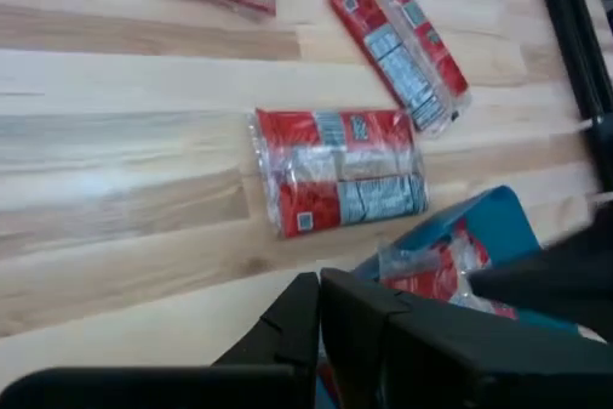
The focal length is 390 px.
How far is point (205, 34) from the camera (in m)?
0.286
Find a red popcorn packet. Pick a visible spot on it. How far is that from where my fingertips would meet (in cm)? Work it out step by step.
Where the fingertips would meet: at (317, 288), depth: about 11.0 cm
Red popcorn packet: at (341, 160), depth: about 31.9 cm
Ahead = object depth - fingertip depth = 31.9 - 11.0 = 20.9 cm
Right of the fingertips: about 3.9 cm
Down from the fingertips: about -6.7 cm
Distance = sqrt(ahead^2 + right^2 + down^2) = sqrt(20.9^2 + 3.9^2 + (-6.7)^2) = 22.3 cm
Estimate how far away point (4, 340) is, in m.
0.193
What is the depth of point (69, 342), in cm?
20.6
